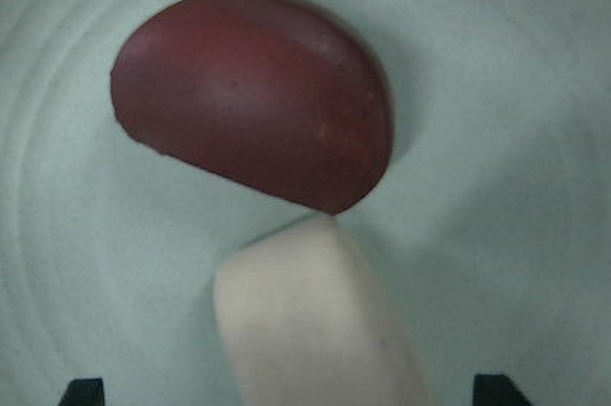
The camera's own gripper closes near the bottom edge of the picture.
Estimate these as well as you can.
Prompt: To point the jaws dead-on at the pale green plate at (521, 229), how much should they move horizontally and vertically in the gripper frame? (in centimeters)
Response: 5.9 right, 4.0 up

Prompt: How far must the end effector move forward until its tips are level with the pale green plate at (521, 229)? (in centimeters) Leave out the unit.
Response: 0.9

